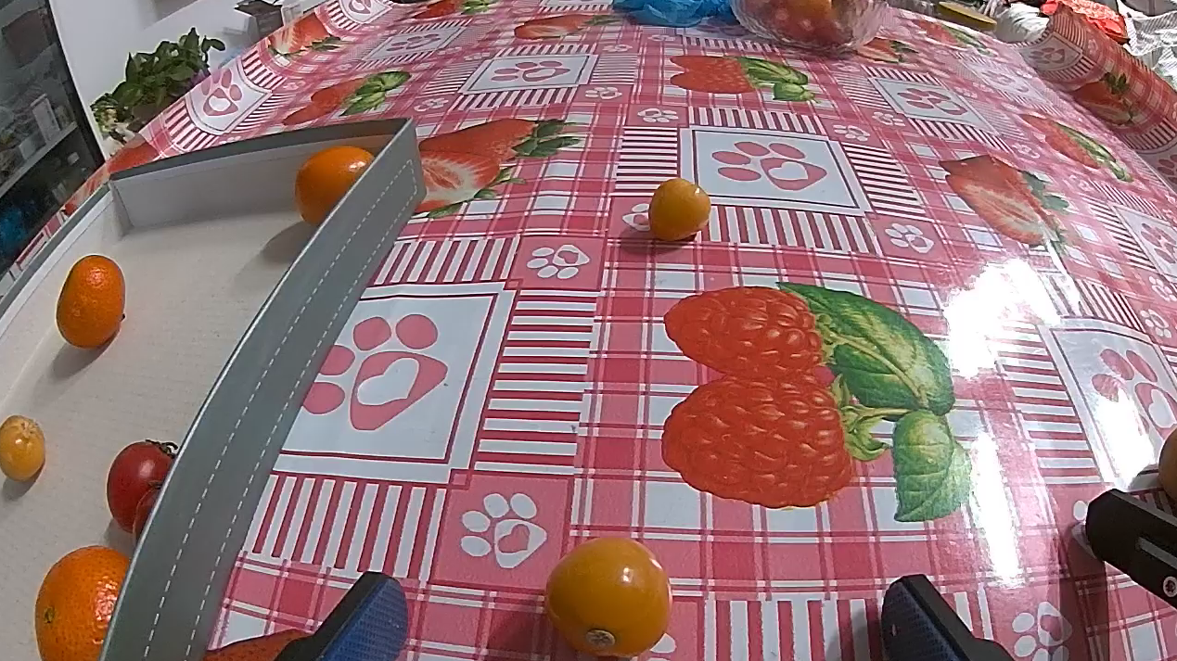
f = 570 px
Where would you grab the grey tray at pixel column 265, row 374, its right or left side, to pull it in toward the middle of the image?
a) right
b) left
Answer: a)
Which side, left or right, should the arm veer to avoid clipping the grey tray at pixel column 265, row 374?
a) right
b) left
Answer: a)
